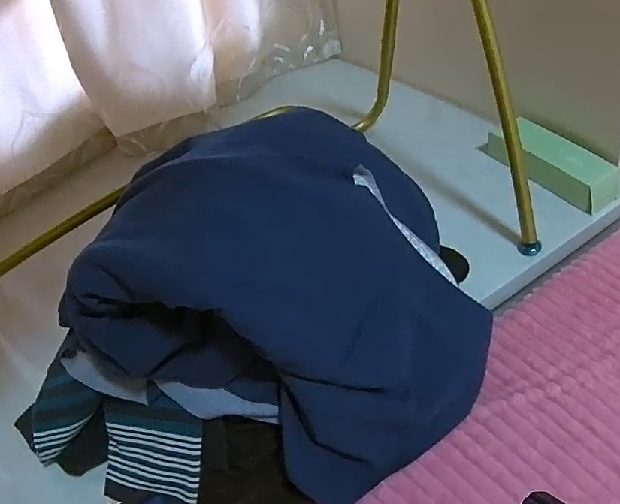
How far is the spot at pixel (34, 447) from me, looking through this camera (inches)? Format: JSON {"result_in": 21.7}
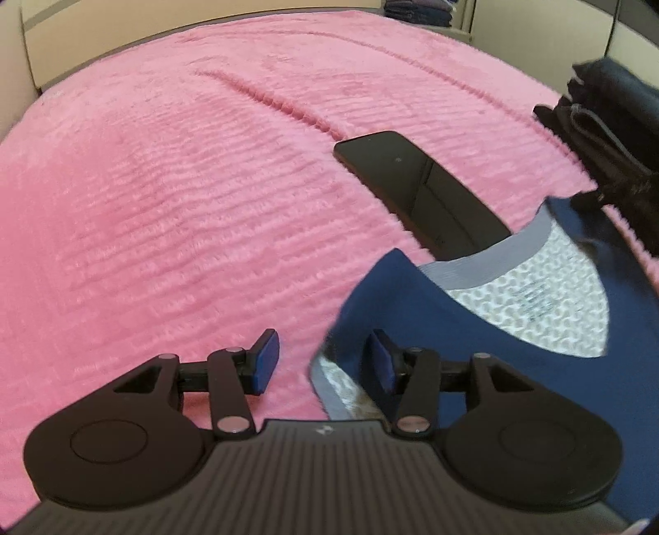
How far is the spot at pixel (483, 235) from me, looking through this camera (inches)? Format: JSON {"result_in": 8.1}
